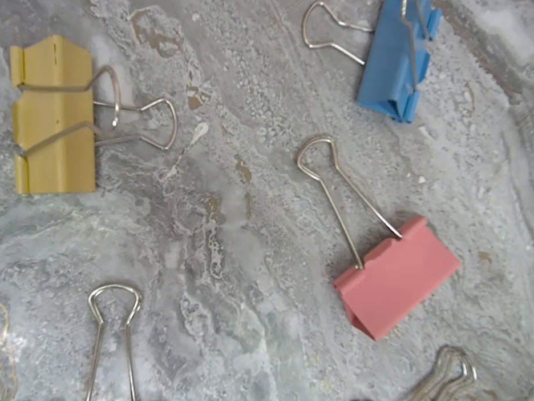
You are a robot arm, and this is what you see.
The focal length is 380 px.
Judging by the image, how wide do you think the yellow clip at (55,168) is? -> 2.9cm
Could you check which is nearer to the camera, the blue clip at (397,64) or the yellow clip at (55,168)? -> the yellow clip
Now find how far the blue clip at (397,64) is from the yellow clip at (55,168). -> 13.7cm
